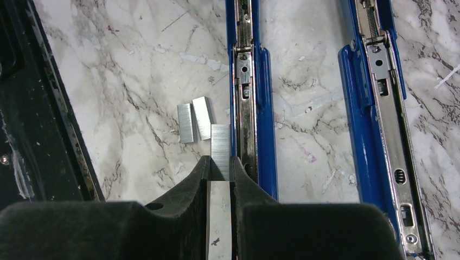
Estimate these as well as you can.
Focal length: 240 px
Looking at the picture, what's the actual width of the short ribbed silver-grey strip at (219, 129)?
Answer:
Approximately 1.2cm.
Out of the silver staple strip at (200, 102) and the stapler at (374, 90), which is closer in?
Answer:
The stapler.
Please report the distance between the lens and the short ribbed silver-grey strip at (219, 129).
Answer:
Approximately 15.1cm.
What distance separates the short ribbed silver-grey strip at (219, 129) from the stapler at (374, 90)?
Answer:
Approximately 10.1cm.
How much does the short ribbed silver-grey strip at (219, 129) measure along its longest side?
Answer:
Approximately 3.2cm.
